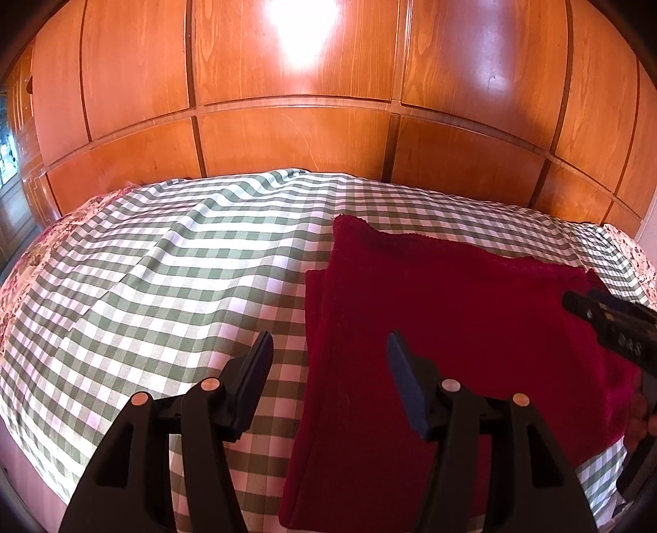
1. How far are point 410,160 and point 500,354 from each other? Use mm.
385mm
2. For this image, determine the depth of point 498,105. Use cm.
31.3cm
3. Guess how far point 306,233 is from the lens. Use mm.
283mm
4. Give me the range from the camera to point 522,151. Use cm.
36.1cm
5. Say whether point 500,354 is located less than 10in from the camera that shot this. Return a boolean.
true
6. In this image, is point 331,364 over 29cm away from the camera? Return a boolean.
false
